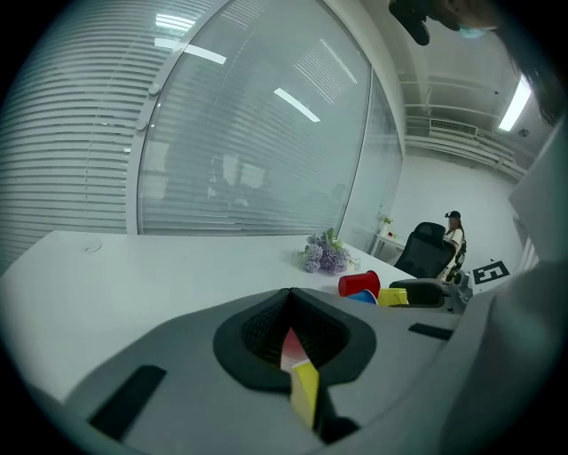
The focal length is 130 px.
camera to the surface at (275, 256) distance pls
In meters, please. 0.396 m
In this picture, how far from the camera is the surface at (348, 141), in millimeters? 725 mm
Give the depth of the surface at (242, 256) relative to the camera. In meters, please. 0.344 m
